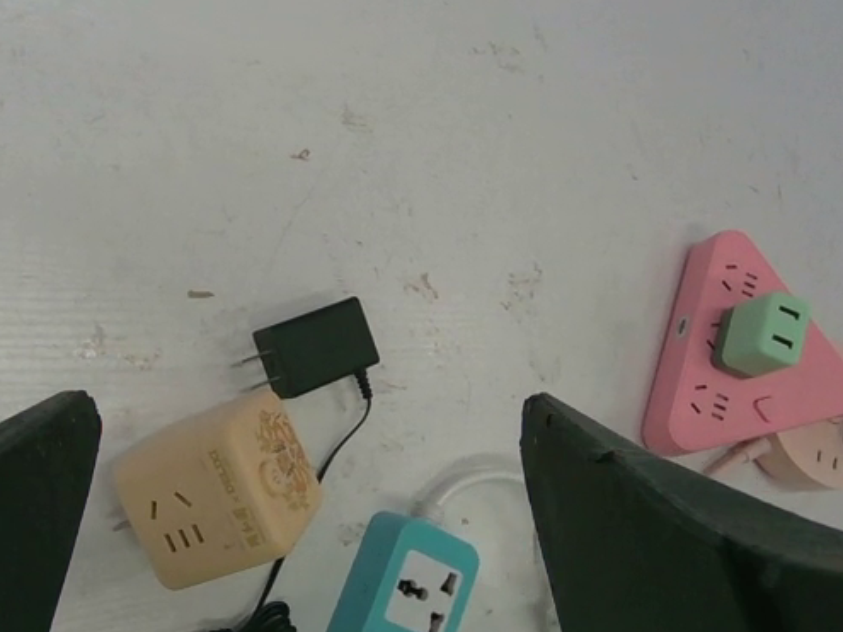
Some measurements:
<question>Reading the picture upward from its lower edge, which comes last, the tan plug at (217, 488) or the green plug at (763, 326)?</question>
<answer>the green plug</answer>
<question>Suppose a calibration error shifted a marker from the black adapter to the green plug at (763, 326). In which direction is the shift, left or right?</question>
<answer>right</answer>
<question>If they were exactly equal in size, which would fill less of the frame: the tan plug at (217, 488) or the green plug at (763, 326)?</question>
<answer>the green plug</answer>
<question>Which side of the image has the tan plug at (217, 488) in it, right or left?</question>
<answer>left</answer>
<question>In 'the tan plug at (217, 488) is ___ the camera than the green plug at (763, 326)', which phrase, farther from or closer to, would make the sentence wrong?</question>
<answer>farther from</answer>
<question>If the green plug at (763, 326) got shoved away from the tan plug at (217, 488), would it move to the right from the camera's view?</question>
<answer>yes</answer>
